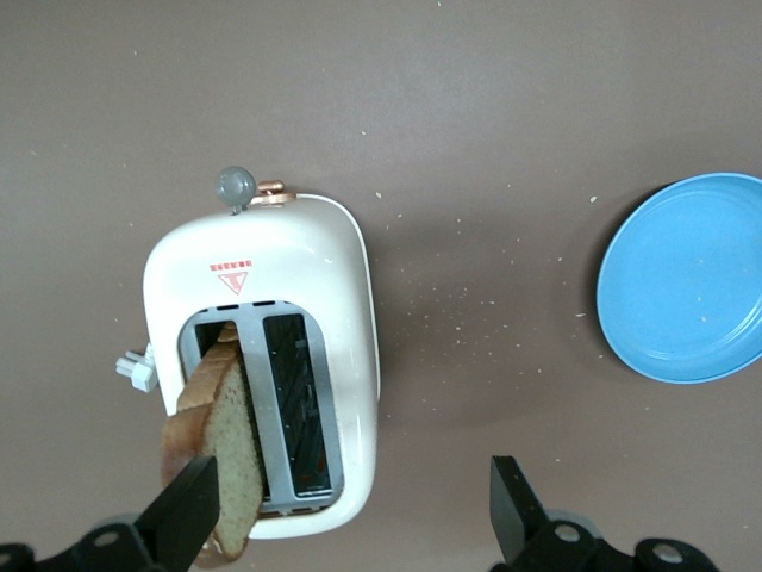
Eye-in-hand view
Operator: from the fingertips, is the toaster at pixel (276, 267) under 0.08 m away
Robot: No
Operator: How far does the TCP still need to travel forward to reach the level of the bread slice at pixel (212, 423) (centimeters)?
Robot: 7.3 cm
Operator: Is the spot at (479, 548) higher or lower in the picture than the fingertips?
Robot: Lower
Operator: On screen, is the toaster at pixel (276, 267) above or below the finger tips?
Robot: Above
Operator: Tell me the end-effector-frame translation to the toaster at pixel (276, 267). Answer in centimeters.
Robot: Left 5.2 cm, then up 6.7 cm, then forward 10.7 cm
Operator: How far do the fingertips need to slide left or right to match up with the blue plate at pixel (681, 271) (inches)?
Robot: Right 11.5 in
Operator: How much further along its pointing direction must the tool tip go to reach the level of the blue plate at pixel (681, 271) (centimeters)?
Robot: 27.7 cm
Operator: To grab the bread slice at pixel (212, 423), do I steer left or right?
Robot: Left
